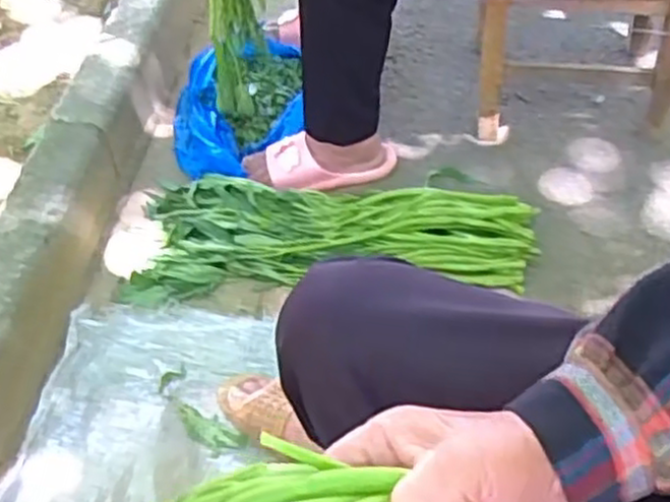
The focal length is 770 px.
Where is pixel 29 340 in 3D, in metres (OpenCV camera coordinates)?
(-0.389, 0.114, 0.976)

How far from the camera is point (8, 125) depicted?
4.300 feet

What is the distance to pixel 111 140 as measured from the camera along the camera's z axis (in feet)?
3.868

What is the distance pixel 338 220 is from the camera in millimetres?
1070

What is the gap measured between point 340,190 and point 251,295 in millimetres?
219

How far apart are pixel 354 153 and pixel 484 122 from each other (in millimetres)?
222

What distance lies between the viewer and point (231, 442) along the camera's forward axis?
93.0 cm

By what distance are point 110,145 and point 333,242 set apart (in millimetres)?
390

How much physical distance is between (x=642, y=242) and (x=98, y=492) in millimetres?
791

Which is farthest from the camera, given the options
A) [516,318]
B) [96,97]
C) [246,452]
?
[96,97]

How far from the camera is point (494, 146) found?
1.232 meters

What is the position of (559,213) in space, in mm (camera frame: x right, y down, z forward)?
(326, -54, 1125)

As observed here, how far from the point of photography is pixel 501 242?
1057 mm

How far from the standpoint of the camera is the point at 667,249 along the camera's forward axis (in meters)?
1.098

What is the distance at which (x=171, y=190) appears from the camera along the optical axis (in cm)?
121.8

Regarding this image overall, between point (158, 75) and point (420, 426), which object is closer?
point (420, 426)

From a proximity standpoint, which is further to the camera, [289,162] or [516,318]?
[289,162]

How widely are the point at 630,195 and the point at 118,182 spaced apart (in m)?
0.783

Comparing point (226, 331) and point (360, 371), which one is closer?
point (360, 371)

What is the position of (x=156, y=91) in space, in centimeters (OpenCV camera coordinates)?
(-31.5, -28.0, 134.3)

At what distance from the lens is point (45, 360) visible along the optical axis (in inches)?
39.65

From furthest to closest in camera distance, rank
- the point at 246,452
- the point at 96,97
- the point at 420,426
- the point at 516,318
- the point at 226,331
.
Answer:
the point at 96,97 > the point at 226,331 > the point at 246,452 > the point at 516,318 > the point at 420,426

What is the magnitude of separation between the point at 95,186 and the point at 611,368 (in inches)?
36.82
